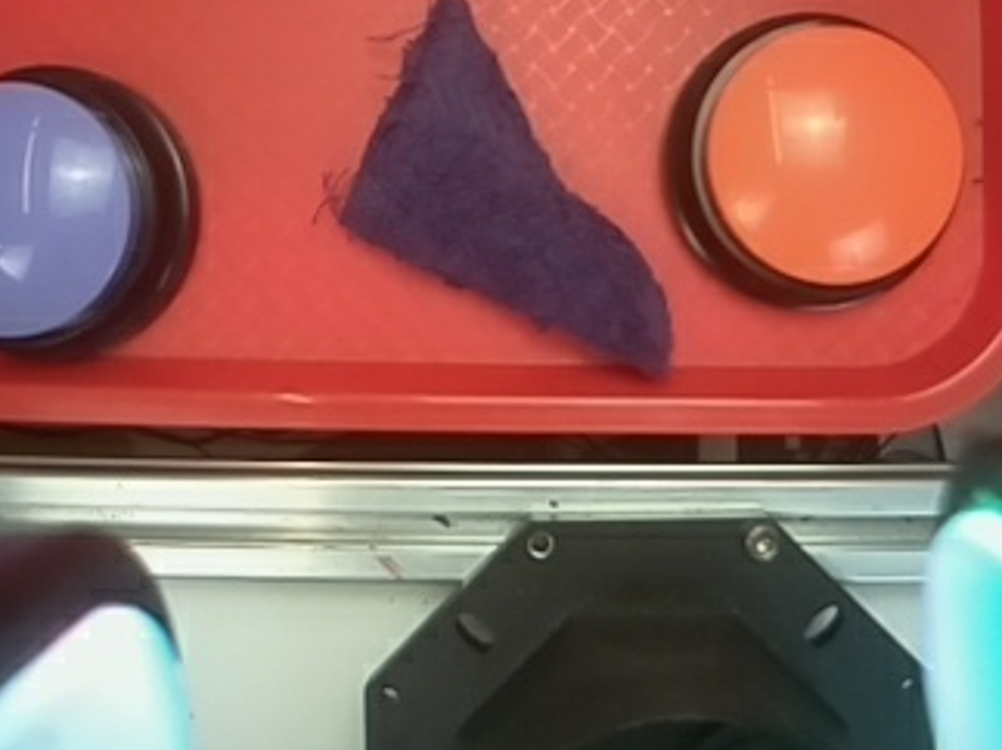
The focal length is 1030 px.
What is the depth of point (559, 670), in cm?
23.6
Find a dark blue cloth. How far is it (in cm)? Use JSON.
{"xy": [504, 196], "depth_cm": 28.3}
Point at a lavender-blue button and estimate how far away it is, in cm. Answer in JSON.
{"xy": [32, 209], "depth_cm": 26.4}
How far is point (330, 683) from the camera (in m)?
0.29
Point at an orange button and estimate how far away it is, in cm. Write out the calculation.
Pixel: (826, 159)
Edge pixels: (822, 20), (822, 302)
Size in the image = 302 - 20 = 282 px
Real size: about 7.5 cm
Distance from the camera = focal length * real size / size in the image = 1030 * 7.5 / 282 = 27.4 cm
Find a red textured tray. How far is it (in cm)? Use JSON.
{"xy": [243, 1], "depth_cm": 29.9}
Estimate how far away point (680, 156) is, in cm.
28.4
